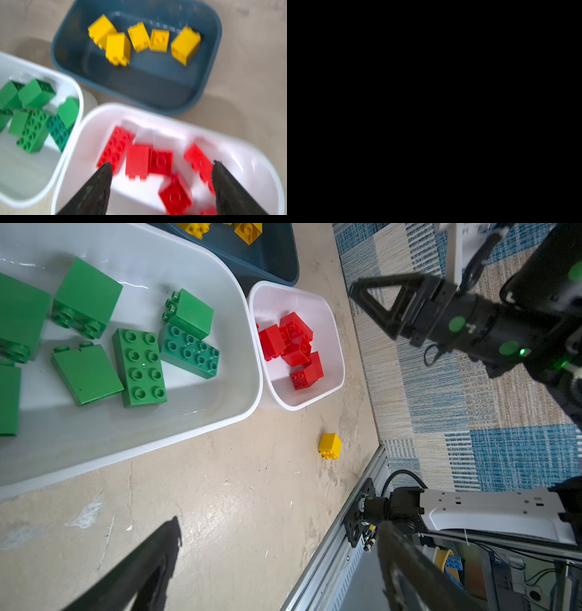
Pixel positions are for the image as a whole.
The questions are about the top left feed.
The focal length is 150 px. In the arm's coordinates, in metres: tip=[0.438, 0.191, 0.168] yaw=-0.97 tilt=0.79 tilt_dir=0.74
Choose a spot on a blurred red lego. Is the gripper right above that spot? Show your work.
Blurred red lego: pixel (175, 196)
Spot straight below the gripper: (173, 153)
Offset right in the image ≈ 0.002 m
Offset up in the image ≈ -0.045 m
Image right, in the arm's axes = (cos(yaw), sin(yaw)) = (cos(-0.97), sin(-0.97)) = (0.565, -0.825)
Image up, in the arm's axes = (-sin(yaw), cos(yaw)) = (0.825, 0.565)
Move = offset right × image right + offset up × image up = 0.002 × (0.565, -0.825) + (-0.045) × (0.825, 0.565) = (-0.036, -0.027) m
Goal = tip + move = (0.438, 0.191) + (-0.036, -0.027) = (0.402, 0.164) m
Distance to move = √((-0.036)² + (-0.027)²) = 0.045 m
Lined up (within 0.02 m)? 0.045 ≥ 0.02, so no
